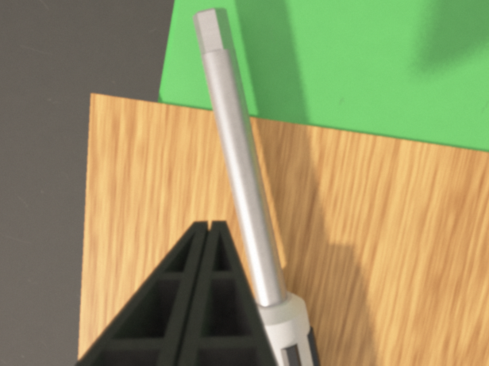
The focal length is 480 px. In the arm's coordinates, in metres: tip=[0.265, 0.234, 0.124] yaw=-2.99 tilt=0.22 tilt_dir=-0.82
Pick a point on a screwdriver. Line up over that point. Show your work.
Screwdriver: pixel (252, 194)
Spot straight below the gripper: (239, 210)
Offset right in the picture ≈ 0.003 m
Offset up in the picture ≈ 0.004 m
Picture right, in the arm's axes = (cos(yaw), sin(yaw)) = (cos(-2.99), sin(-2.99)) = (-0.989, -0.151)
Picture up, in the arm's axes = (-sin(yaw), cos(yaw)) = (0.151, -0.989)
Move = offset right × picture right + offset up × picture up = 0.003 × (-0.989, -0.151) + 0.004 × (0.151, -0.989) = (-0.002, -0.004) m
Target = tip + move = (0.265, 0.234) + (-0.002, -0.004) = (0.263, 0.230) m
Distance to move = √((-0.002)² + (-0.004)²) = 0.004 m
Lined up before moving (within 0.02 m)? 0.004 < 0.02, so yes
